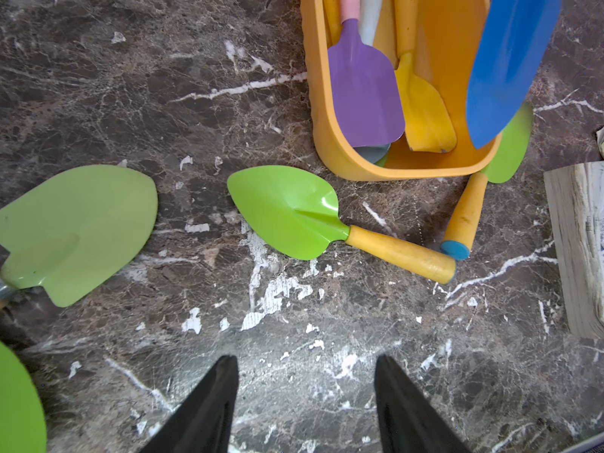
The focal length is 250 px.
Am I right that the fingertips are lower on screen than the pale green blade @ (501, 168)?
Yes.
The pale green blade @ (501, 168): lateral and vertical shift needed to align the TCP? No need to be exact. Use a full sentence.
The end effector points straight at the pale green blade @ (501, 168) after shifting 9 inches right and 0 inches up.
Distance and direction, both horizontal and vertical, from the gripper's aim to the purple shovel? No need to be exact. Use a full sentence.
For a straight-on approach to the purple shovel, shift the end effector 2 inches right and 3 inches up.
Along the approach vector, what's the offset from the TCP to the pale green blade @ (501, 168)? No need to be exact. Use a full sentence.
Along the gripper's pointing direction, the pale green blade @ (501, 168) lies ahead of the fingertips by 9 inches.
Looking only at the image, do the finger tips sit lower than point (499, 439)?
No.
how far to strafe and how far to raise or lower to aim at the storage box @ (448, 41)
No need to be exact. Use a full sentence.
Along its own axes, the gripper should go toward the storage box @ (448, 41) by 5 inches right and 5 inches up.
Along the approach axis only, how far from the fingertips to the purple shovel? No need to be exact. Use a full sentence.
The axial distance from the jaws to the purple shovel is 7 inches.
